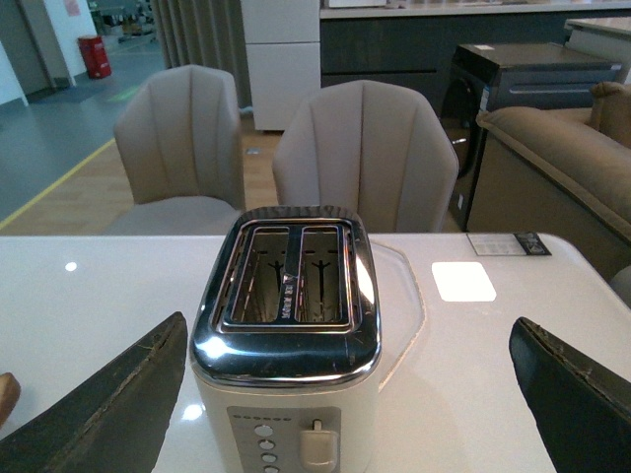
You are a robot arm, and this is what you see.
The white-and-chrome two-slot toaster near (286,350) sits 19.5 centimetres from the gripper's fingertips.
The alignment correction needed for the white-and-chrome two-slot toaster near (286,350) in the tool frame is 3.0 centimetres left and 14.1 centimetres down.
